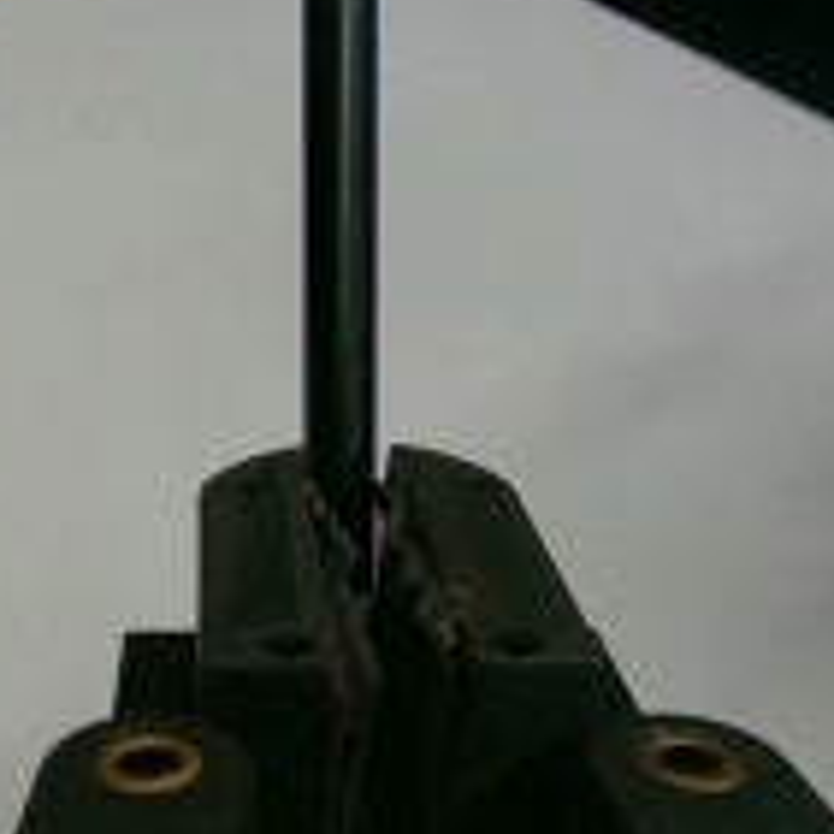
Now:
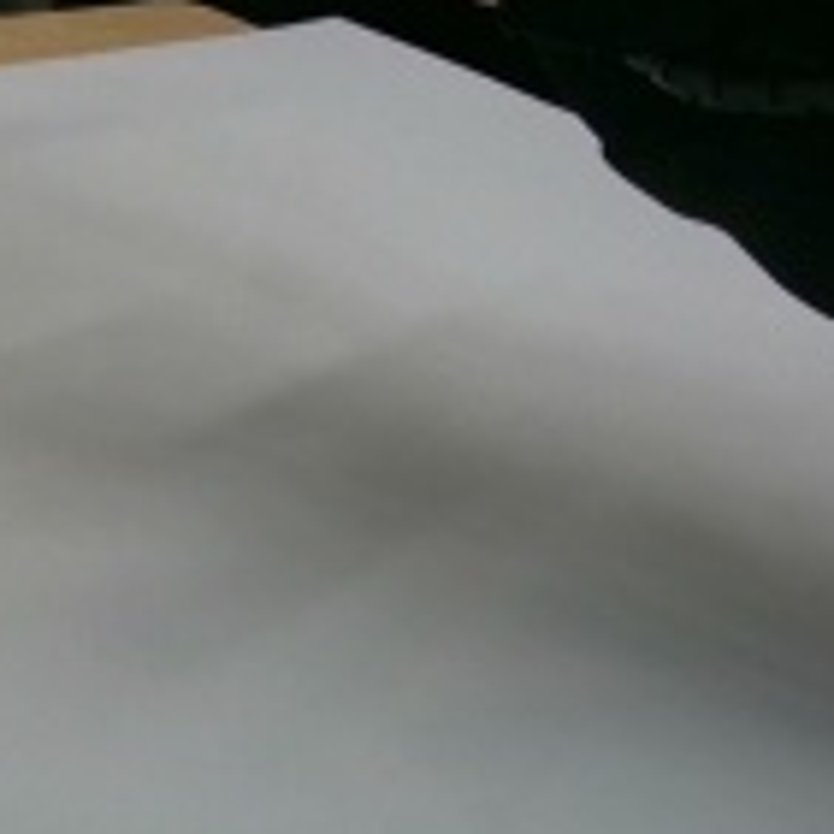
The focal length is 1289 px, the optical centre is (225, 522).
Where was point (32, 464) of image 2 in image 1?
[24, 578]
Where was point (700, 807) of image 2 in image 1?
out of view
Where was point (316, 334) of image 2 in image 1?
hidden
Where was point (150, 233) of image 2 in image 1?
[164, 228]
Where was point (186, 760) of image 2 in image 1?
out of view
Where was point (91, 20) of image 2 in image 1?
out of view
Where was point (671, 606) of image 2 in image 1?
hidden
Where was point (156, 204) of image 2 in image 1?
[172, 185]
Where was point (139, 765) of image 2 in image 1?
out of view
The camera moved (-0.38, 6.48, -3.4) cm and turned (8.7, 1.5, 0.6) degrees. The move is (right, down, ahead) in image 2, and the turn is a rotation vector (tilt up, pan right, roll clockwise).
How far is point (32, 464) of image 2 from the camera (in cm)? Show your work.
In image 1: (24, 578)
Lens distortion: small
Corrected for the turn = (24, 578) rotated by (-8.7, -1.5, -0.6) degrees = (-13, 780)
Parallax in y = 780 - 464 = 316 px
Pixels from centre = 780 - 522 = 258 px
Depth = (focal length · move down - pixels from centre · move ahead) / parallax = (1289 · 6.48 - 258 · (-3.4)) / 316 = (8352.72 - (-877.2)) / 316 = 9229.92 / 316 = 29.2 cm
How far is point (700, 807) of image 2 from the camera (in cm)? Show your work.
In image 1: out of view, so can't triangulate
Depth by eye ≈ 24.7 cm
